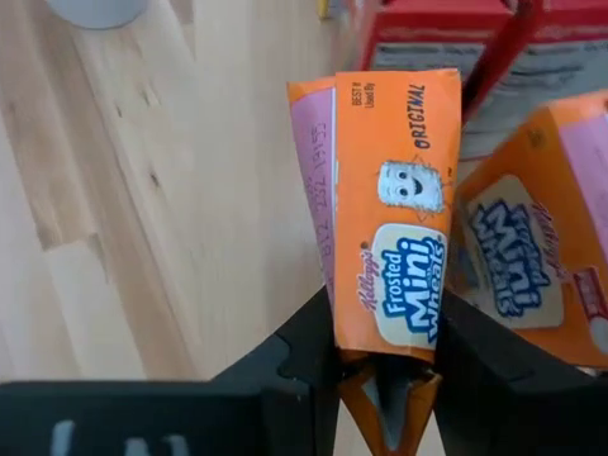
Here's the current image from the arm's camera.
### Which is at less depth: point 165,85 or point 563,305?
point 563,305

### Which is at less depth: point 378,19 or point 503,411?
point 503,411

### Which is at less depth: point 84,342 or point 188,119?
point 84,342

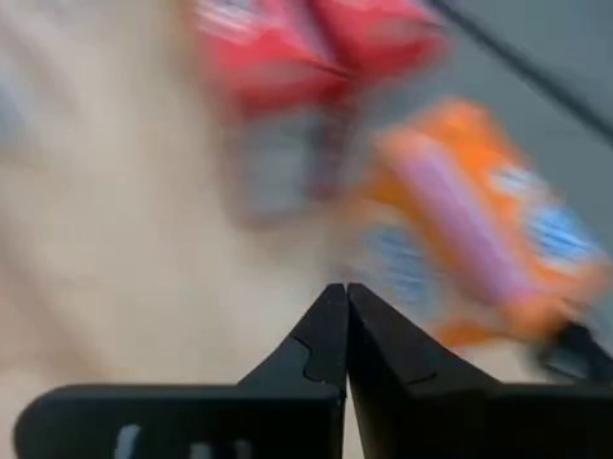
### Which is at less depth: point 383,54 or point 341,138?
point 383,54

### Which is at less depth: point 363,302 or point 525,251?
point 363,302

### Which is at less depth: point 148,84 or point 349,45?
point 349,45

